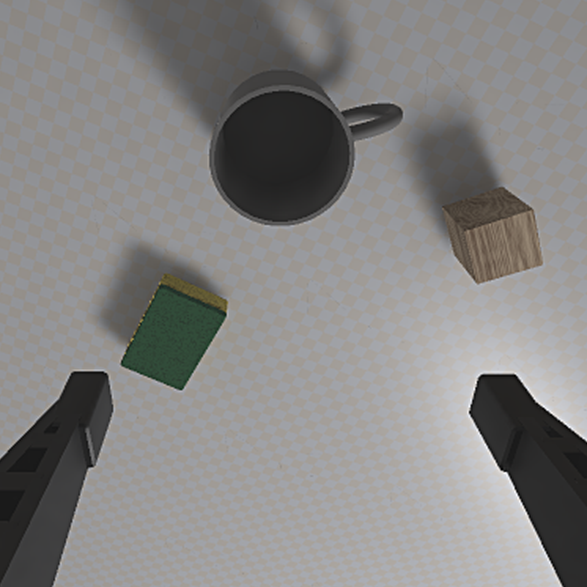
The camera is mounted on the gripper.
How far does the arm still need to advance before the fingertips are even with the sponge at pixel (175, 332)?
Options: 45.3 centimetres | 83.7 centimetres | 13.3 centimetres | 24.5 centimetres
24.5 centimetres
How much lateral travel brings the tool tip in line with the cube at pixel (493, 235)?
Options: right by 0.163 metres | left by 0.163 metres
right by 0.163 metres
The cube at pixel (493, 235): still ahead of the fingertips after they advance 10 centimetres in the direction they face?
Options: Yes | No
Yes
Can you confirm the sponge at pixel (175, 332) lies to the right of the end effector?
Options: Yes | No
No
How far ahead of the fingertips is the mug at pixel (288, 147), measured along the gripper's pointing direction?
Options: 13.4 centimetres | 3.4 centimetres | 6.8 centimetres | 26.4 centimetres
26.4 centimetres
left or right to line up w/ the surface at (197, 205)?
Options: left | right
left
